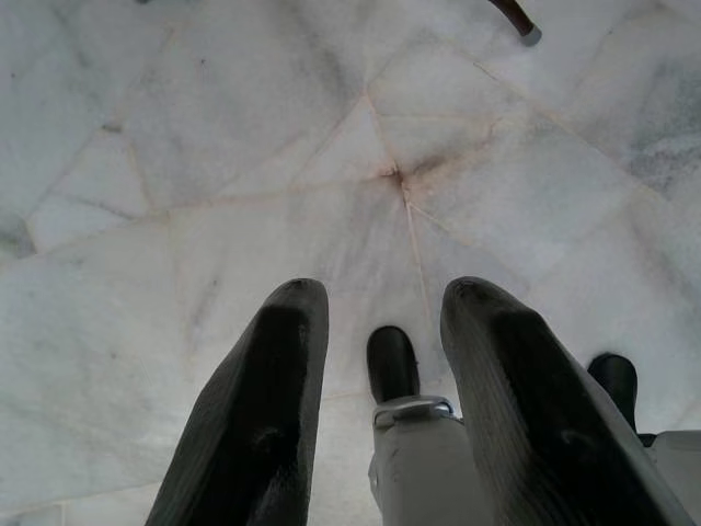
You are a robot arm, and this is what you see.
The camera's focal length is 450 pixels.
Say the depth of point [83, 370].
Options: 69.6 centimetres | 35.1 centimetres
69.6 centimetres
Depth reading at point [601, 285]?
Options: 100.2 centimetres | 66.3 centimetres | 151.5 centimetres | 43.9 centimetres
66.3 centimetres
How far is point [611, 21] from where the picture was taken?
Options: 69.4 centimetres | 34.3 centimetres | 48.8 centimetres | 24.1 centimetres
69.4 centimetres
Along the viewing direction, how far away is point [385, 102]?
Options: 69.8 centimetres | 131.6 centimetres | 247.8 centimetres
69.8 centimetres
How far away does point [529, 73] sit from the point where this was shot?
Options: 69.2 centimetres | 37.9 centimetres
69.2 centimetres
